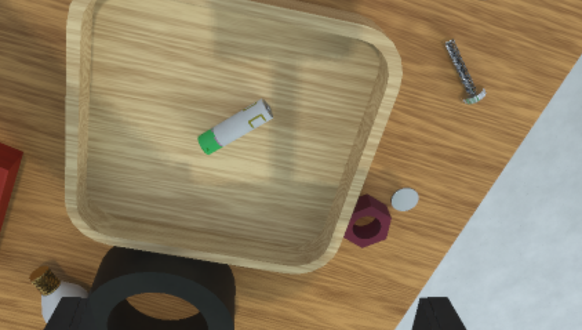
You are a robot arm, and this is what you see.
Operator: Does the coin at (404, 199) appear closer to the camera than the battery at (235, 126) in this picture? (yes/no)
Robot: no
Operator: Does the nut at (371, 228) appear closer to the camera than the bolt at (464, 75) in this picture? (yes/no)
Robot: no
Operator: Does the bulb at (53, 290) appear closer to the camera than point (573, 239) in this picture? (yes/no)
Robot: yes
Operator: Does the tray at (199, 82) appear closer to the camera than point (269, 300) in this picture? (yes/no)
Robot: yes
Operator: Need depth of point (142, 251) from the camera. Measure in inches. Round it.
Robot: Close to 14 in.
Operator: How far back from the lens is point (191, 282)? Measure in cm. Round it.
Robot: Estimated at 35 cm.
